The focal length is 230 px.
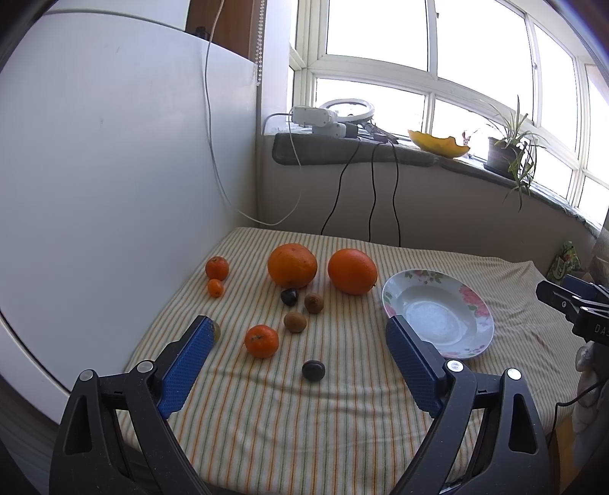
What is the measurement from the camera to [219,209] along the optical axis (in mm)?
444

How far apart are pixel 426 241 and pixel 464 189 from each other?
193 mm

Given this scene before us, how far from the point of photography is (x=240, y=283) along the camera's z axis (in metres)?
0.359

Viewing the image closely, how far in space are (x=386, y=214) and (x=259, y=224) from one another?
0.364 metres

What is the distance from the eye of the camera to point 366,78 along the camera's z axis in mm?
966

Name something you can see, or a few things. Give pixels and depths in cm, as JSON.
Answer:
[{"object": "empty floral plate", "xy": [438, 312], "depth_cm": 30.1}]

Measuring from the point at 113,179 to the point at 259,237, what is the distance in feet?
1.056

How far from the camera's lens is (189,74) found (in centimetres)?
24.3

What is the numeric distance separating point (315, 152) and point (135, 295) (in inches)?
19.76

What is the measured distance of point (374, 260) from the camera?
0.421m

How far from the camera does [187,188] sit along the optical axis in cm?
32.5

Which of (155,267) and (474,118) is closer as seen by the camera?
(155,267)

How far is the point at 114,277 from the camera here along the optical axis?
201 millimetres

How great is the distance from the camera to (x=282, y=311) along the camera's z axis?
31.3 centimetres

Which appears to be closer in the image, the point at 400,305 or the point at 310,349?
the point at 310,349

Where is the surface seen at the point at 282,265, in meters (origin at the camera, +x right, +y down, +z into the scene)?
(-0.025, 0.019, 0.328)

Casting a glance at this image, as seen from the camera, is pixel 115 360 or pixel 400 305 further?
pixel 400 305

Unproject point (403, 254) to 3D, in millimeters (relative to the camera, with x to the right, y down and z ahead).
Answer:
(209, 5, 444)
